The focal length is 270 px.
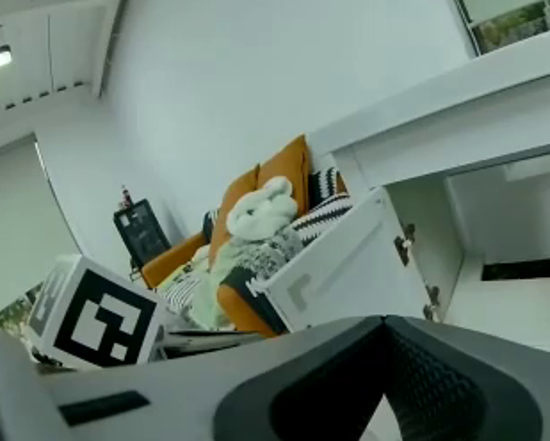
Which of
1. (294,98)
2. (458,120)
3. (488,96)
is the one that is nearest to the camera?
(488,96)

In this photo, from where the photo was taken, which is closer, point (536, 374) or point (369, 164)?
point (536, 374)

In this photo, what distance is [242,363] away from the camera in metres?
0.082

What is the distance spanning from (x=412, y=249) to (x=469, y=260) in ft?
1.450

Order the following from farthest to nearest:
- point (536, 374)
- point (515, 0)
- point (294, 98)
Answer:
1. point (294, 98)
2. point (515, 0)
3. point (536, 374)

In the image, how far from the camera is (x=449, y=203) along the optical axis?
29.96 inches

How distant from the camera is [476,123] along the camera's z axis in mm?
285

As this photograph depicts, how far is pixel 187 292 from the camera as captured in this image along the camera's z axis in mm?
1564

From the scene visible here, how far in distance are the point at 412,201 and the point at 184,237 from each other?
310.4cm

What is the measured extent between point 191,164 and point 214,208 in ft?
1.300

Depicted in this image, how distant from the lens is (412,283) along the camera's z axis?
49.1 cm

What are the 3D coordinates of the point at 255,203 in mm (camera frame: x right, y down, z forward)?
(-71, -59, 1000)

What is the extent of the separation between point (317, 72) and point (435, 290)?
90.9 cm

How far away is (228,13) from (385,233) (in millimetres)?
1381

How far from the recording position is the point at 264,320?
767mm

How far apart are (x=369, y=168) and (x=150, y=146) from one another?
9.472 ft

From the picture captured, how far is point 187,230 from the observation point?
309.7 cm

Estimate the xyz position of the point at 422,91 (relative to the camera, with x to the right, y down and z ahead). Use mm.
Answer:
(186, -174, 291)

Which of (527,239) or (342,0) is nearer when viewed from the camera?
(527,239)

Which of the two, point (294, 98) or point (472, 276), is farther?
point (294, 98)

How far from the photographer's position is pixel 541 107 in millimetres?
205

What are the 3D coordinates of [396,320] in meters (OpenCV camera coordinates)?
(0.044, 0.041, 0.095)

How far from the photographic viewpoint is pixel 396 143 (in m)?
0.396
